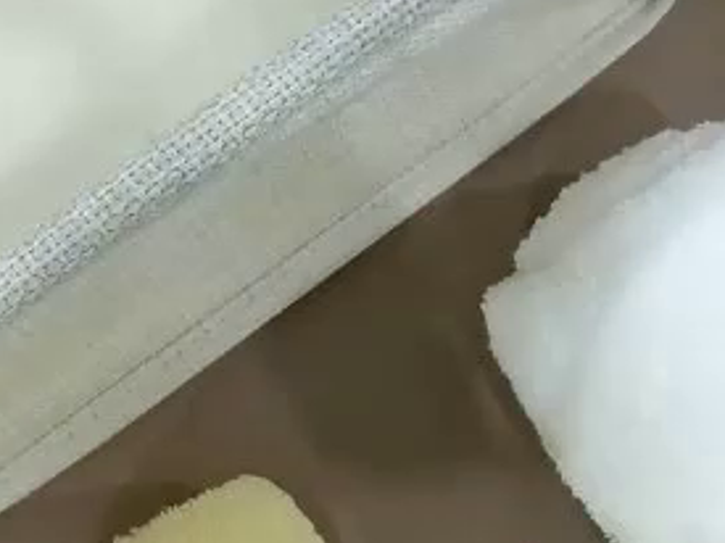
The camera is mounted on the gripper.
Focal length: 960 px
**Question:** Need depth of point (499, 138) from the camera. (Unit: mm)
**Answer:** 242mm

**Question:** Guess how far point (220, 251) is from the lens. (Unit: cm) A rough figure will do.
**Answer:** 16cm

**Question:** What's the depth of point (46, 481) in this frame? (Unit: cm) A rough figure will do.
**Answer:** 23cm

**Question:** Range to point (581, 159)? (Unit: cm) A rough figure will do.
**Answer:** 25cm

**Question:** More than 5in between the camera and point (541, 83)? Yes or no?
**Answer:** Yes

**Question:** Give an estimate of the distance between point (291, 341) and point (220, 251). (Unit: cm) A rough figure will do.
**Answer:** 8cm

